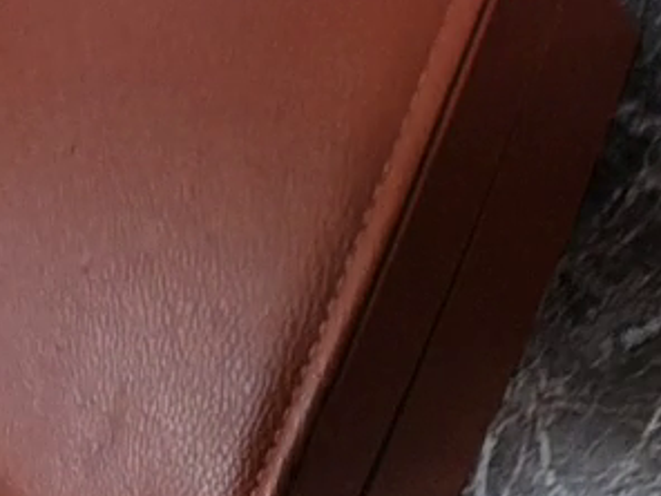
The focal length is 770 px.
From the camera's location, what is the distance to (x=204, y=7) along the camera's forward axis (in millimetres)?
151

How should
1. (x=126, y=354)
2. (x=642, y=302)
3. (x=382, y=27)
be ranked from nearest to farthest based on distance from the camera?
(x=382, y=27), (x=126, y=354), (x=642, y=302)

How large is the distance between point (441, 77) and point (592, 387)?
0.102m

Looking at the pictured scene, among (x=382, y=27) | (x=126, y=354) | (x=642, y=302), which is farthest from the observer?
(x=642, y=302)

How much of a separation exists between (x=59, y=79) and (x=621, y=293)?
0.488 ft

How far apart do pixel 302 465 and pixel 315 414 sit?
0.033 ft

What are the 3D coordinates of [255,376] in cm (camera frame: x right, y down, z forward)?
(-1.3, 2.3, 13.3)

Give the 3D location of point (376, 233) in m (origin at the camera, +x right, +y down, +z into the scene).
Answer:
(0.008, -0.002, 0.126)

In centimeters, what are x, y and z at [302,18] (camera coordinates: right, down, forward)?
(-0.5, -4.2, 13.7)

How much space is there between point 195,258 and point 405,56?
54 mm

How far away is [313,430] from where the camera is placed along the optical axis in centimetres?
12.9

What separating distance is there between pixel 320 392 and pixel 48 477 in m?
0.074

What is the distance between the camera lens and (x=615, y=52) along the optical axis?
0.172 metres

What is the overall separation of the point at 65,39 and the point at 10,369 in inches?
3.18

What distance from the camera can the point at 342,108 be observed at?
129mm

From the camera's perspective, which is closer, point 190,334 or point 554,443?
point 190,334

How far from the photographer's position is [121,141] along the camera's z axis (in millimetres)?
159

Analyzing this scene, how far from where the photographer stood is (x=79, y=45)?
0.172m

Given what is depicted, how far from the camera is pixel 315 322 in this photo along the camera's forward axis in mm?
128

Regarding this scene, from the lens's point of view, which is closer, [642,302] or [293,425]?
[293,425]

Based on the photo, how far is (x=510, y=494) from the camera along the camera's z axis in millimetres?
194

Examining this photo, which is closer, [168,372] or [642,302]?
[168,372]

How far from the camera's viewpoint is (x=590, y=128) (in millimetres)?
176
